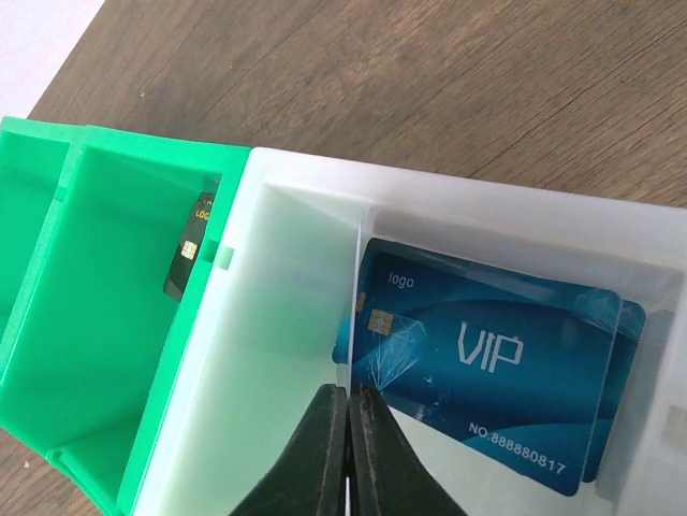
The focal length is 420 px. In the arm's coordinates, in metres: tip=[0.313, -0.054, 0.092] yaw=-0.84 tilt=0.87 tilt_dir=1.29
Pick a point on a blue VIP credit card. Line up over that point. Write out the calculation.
Blue VIP credit card: at (492, 355)
Going straight down, the gripper lands at: (438, 398)
Error right in the image ≈ 0.019 m
Error up in the image ≈ 0.014 m
Image right, in the arm's axes = (cos(yaw), sin(yaw)) = (cos(-0.84), sin(-0.84)) = (0.667, -0.745)
Image up, in the arm's axes = (-sin(yaw), cos(yaw)) = (0.745, 0.667)
Move = error right · image right + error up · image up = 0.019 · (0.667, -0.745) + 0.014 · (0.745, 0.667) = (0.023, -0.005) m
New position = tip + move = (0.313, -0.054) + (0.023, -0.005) = (0.336, -0.059) m
Distance to move = √(0.023² + (-0.005)²) = 0.024 m
Lined up to begin with (within 0.02 m)? 0.024 ≥ 0.02, so no
